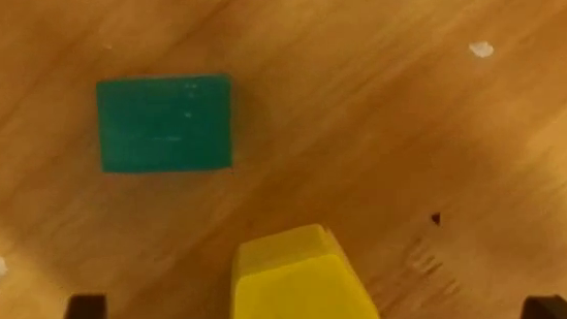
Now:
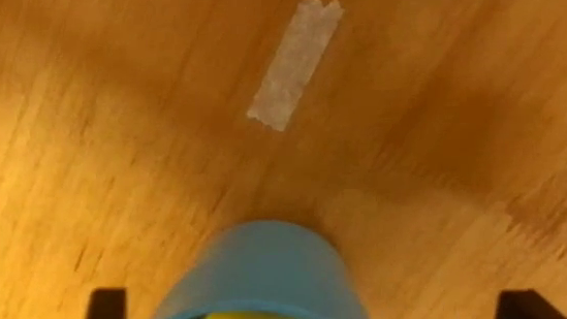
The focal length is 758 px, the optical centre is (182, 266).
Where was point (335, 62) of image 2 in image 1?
out of view
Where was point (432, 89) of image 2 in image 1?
out of view
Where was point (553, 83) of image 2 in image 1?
out of view
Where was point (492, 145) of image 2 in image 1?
out of view
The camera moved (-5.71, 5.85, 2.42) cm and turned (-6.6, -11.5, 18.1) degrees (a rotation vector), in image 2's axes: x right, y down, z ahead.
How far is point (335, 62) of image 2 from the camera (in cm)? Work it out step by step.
Same point in image 1: out of view, so can't triangulate
Depth ≈ 23.1 cm
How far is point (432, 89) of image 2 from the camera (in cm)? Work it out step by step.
Same point in image 1: out of view, so can't triangulate
Depth ≈ 23.0 cm
